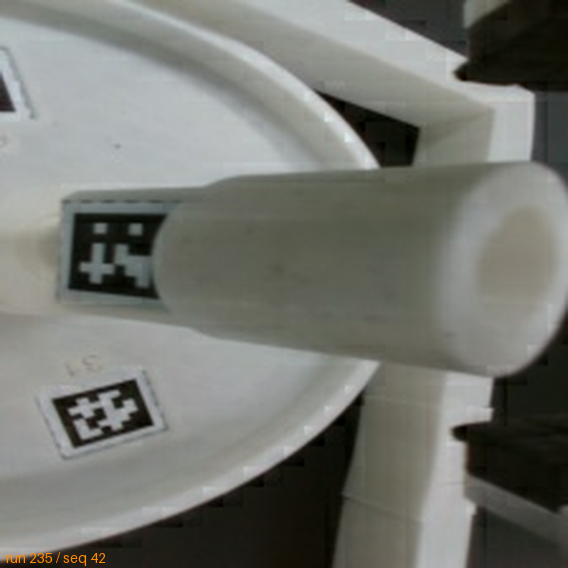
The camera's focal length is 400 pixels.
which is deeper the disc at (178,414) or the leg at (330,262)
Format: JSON {"value": "disc"}
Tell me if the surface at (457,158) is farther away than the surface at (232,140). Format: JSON {"value": true}
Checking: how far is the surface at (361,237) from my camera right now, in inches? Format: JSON {"value_in": 2.7}
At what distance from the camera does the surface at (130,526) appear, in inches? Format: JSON {"value_in": 5.5}
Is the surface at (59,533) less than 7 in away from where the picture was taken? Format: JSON {"value": true}
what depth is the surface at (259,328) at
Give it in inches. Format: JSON {"value_in": 3.2}
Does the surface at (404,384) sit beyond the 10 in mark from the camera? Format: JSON {"value": false}
